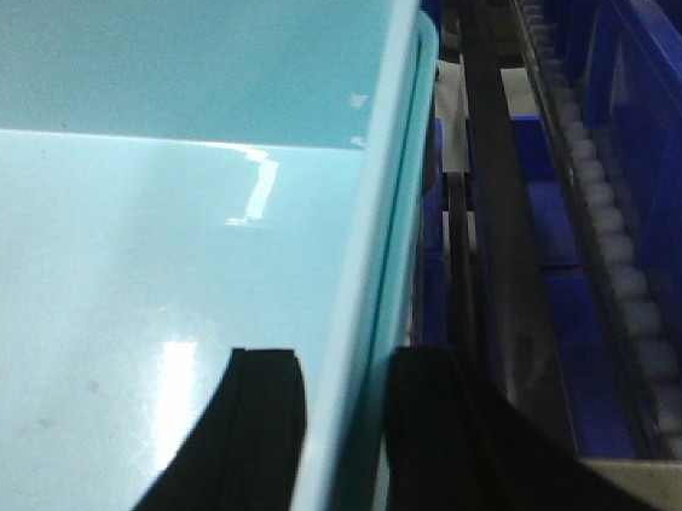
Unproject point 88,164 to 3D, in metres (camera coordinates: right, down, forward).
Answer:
(-0.097, -0.035, 0.230)

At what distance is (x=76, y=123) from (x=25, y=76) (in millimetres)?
24

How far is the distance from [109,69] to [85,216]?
2.15 inches

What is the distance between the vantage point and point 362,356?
11.0 centimetres

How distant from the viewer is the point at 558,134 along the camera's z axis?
57.4cm

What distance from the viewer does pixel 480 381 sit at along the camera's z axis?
0.10 metres

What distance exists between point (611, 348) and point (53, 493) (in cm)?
35.9

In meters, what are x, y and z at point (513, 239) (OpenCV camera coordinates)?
(0.131, -0.012, 0.457)

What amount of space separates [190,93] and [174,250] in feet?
0.20

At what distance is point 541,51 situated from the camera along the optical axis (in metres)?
0.68

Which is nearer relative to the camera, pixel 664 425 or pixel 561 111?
pixel 664 425

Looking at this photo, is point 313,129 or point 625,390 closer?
point 313,129

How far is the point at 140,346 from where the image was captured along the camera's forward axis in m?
0.21

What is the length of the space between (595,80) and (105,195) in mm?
460

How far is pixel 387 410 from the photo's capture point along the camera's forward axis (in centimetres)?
10.3

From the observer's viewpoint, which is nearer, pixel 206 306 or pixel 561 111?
pixel 206 306

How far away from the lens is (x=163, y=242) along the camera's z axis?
0.720 feet

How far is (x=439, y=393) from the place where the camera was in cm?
9.8

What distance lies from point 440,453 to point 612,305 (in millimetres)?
389

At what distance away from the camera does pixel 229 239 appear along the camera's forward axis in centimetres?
22.4

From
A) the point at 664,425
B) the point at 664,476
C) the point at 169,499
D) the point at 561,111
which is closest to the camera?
the point at 169,499

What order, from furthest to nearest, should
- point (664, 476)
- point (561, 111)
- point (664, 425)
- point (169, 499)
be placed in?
1. point (561, 111)
2. point (664, 425)
3. point (664, 476)
4. point (169, 499)

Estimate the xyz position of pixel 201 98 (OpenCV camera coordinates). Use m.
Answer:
(-0.053, -0.060, 0.227)
